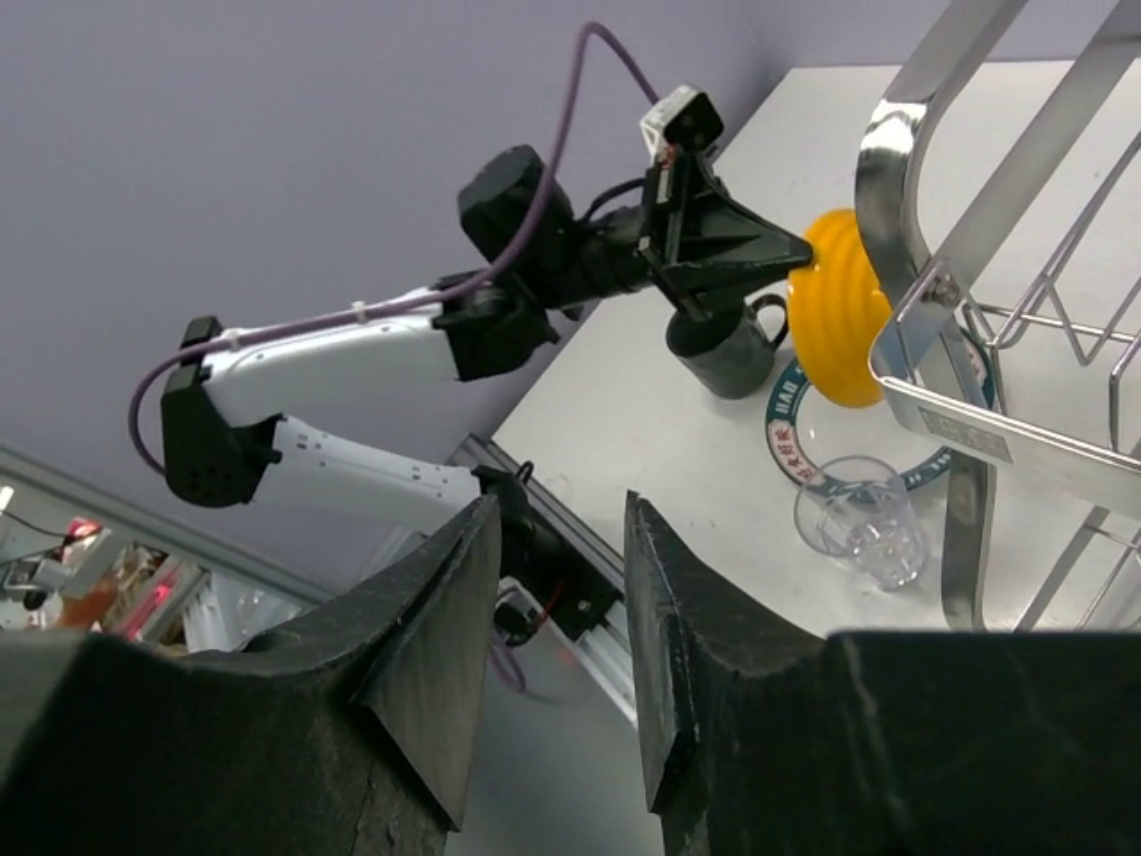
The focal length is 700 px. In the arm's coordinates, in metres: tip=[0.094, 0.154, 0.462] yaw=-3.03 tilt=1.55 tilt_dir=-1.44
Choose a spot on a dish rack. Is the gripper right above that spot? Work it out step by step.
Dish rack: pixel (929, 402)
Spot straight below the gripper: (1007, 819)
Error right in the image ≈ 0.067 m (as if seen from straight overhead; perspective puts the point's pixel left of the landing spot)
Error up in the image ≈ 0.063 m
Image right, in the arm's axes = (cos(yaw), sin(yaw)) = (cos(-3.03), sin(-3.03)) = (-0.994, -0.111)
Image up, in the arm's axes = (-sin(yaw), cos(yaw)) = (0.111, -0.994)
Move = error right * image right + error up * image up = 0.067 * (-0.994, -0.111) + 0.063 * (0.111, -0.994) = (-0.060, -0.070) m
Target = tip + move = (0.094, 0.154) + (-0.060, -0.070) = (0.034, 0.084) m
Distance to move = sqrt((-0.060)^2 + (-0.070)^2) = 0.092 m
Lined up (within 0.02 m)? 0.092 >= 0.02, so no
